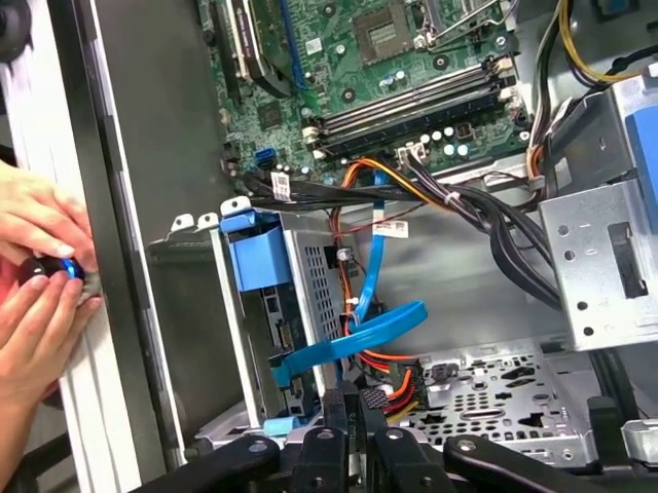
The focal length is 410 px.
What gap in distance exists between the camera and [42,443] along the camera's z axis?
0.723m

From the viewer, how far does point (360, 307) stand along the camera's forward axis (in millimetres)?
274

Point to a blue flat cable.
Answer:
[370, 329]

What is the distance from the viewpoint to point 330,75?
34.0 cm

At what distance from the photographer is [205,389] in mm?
257

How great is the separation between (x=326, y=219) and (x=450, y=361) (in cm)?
15.4

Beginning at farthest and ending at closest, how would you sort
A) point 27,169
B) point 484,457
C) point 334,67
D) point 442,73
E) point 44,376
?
point 27,169
point 44,376
point 334,67
point 442,73
point 484,457

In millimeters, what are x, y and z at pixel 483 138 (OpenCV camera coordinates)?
(117, -84, 303)

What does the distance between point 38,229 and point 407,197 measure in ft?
1.204

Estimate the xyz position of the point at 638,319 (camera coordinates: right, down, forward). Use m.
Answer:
(0.117, 0.026, 0.152)

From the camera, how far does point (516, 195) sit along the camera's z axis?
0.309m

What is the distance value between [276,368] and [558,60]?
0.288 m

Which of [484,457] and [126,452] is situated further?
[126,452]

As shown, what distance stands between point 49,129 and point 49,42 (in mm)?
101

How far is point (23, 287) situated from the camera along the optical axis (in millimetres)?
396

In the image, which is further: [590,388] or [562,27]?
[562,27]

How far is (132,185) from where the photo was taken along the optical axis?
0.223m

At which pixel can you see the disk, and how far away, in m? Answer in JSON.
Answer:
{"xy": [258, 258], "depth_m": 0.207}

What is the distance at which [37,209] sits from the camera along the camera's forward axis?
1.361 ft
